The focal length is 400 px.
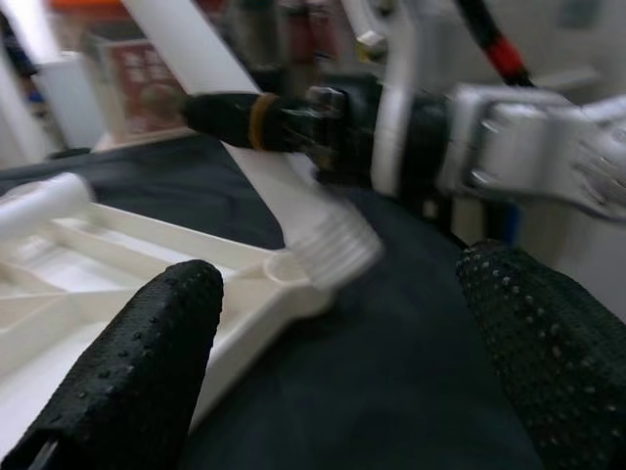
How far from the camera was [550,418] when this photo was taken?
0.07 metres

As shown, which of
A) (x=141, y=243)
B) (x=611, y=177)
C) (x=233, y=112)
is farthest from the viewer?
(x=141, y=243)

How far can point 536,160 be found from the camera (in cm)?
16.8

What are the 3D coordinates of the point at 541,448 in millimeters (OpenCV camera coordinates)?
(40, 38, 70)

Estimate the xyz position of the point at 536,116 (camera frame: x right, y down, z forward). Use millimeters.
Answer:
(90, -48, 161)

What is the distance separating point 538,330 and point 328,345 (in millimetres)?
212

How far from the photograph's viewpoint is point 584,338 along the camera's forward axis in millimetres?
63

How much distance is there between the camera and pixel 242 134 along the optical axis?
22.4cm

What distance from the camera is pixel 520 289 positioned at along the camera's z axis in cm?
7.6

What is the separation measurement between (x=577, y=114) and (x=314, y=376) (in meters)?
0.20

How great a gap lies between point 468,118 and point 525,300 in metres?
0.12

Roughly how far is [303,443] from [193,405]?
0.535ft

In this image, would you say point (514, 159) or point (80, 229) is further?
point (80, 229)

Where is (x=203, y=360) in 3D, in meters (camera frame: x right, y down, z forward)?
(-0.024, 0.027, 0.085)

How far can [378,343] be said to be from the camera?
267mm

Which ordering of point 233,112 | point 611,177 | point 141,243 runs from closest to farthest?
point 611,177, point 233,112, point 141,243

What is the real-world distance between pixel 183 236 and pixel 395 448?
25.3cm

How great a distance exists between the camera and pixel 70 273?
364 mm

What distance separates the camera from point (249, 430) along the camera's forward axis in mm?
227

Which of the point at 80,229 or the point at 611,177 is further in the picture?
the point at 80,229

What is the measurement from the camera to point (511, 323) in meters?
0.08

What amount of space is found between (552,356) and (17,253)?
48.9cm

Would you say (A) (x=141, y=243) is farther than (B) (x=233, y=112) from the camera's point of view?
Yes
